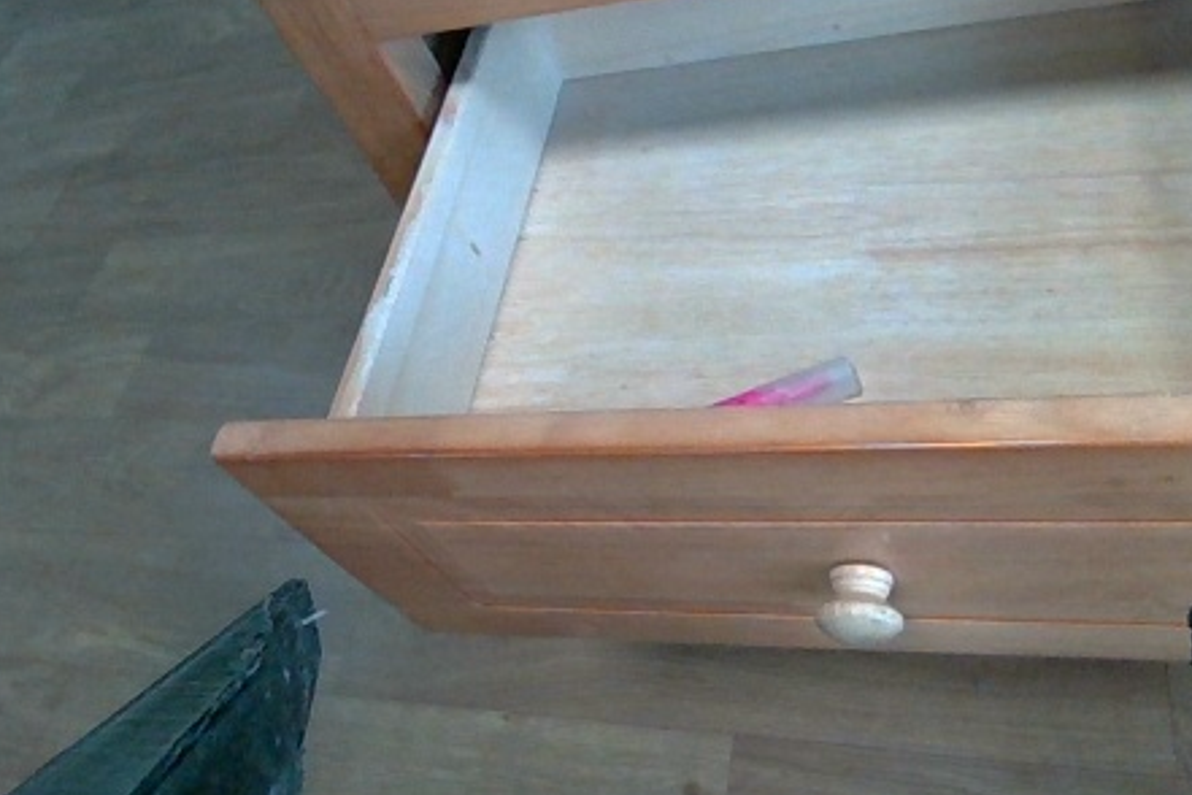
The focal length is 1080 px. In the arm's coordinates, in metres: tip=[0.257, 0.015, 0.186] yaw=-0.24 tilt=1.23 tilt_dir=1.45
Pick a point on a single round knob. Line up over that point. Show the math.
Single round knob: at (860, 601)
Where the gripper would land: below the picture
Gap right in the picture ~ -0.008 m
Gap up in the picture ~ 0.097 m
Picture right, in the arm's axes = (cos(yaw), sin(yaw)) = (cos(-0.24), sin(-0.24)) = (0.971, -0.238)
Picture up, in the arm's axes = (-sin(yaw), cos(yaw)) = (0.238, 0.971)
Move = gap right * picture right + gap up * picture up = -0.008 * (0.971, -0.238) + 0.097 * (0.238, 0.971) = (0.015, 0.096) m
Goal = tip + move = (0.257, 0.015) + (0.015, 0.096) = (0.272, 0.111) m
Distance to move = sqrt(0.015**2 + 0.096**2) = 0.097 m
Lined up before moving (within 0.02 m)? 0.097 >= 0.02, so no
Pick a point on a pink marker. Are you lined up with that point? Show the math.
Pink marker: at (790, 385)
Where the gripper would land: below the picture
Gap right in the picture ~ -0.025 m
Gap up in the picture ~ 0.197 m
Picture right, in the arm's axes = (cos(yaw), sin(yaw)) = (cos(-0.24), sin(-0.24)) = (0.971, -0.238)
Picture up, in the arm's axes = (-sin(yaw), cos(yaw)) = (0.238, 0.971)
Move = gap right * picture right + gap up * picture up = -0.025 * (0.971, -0.238) + 0.197 * (0.238, 0.971) = (0.023, 0.197) m
Goal = tip + move = (0.257, 0.015) + (0.023, 0.197) = (0.280, 0.212) m
Distance to move = sqrt(0.023**2 + 0.197**2) = 0.198 m
Lined up (within 0.02 m)? 0.198 >= 0.02, so no
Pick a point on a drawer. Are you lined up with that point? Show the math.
Drawer: at (596, 558)
Where the gripper would land: below the picture
Gap right in the picture ~ -0.089 m
Gap up in the picture ~ 0.123 m
Picture right, in the arm's axes = (cos(yaw), sin(yaw)) = (cos(-0.24), sin(-0.24)) = (0.971, -0.238)
Picture up, in the arm's axes = (-sin(yaw), cos(yaw)) = (0.238, 0.971)
Move = gap right * picture right + gap up * picture up = -0.089 * (0.971, -0.238) + 0.123 * (0.238, 0.971) = (-0.057, 0.141) m
Goal = tip + move = (0.257, 0.015) + (-0.057, 0.141) = (0.200, 0.156) m
Distance to move = sqrt((-0.057)**2 + 0.141**2) = 0.152 m
Lined up (within 0.02 m)? 0.152 >= 0.02, so no
